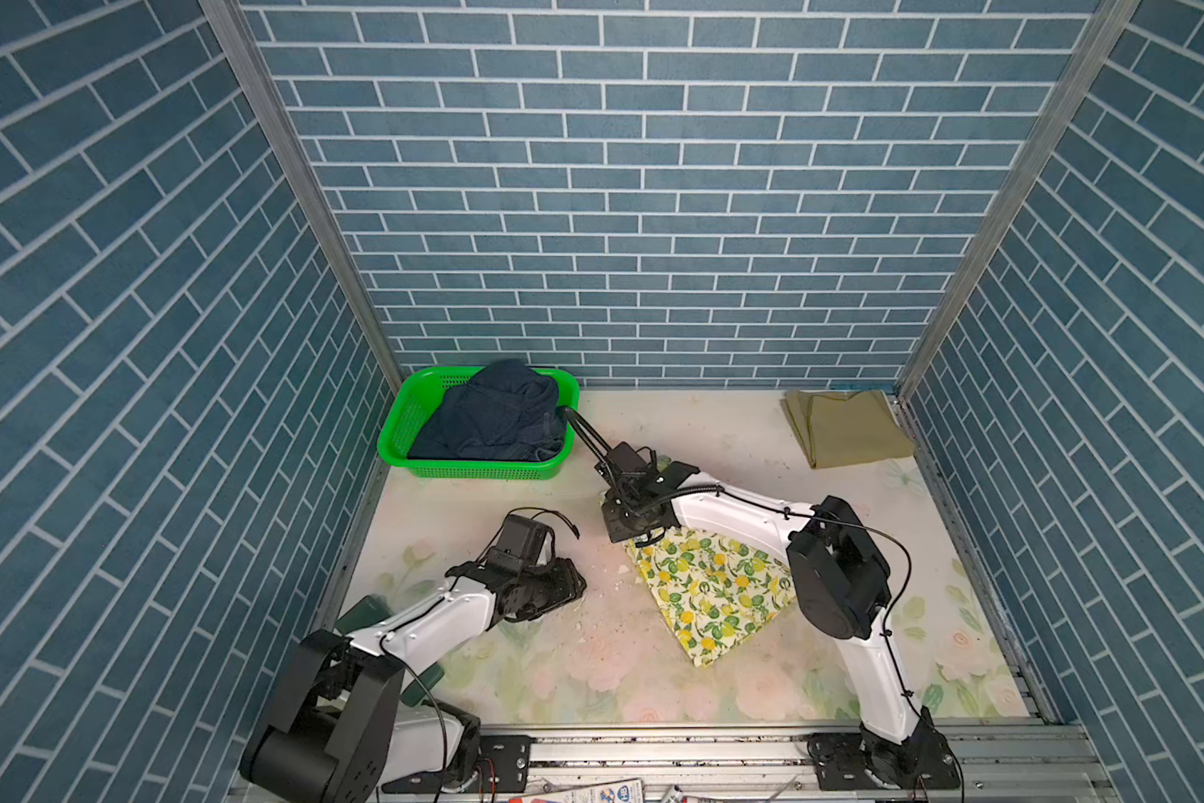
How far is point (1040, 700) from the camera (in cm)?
86.3
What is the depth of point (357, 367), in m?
1.101
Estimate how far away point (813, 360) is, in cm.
121.7
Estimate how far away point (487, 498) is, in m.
1.046
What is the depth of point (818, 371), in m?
1.255
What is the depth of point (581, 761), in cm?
76.6
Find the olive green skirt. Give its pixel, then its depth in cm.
(855, 426), 115.4 cm
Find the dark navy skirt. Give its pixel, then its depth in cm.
(509, 411), 110.9 cm
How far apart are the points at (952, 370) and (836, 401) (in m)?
0.238
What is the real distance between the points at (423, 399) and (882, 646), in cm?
97.8
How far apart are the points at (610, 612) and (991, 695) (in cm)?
61.6
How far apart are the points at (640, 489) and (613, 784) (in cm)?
41.1
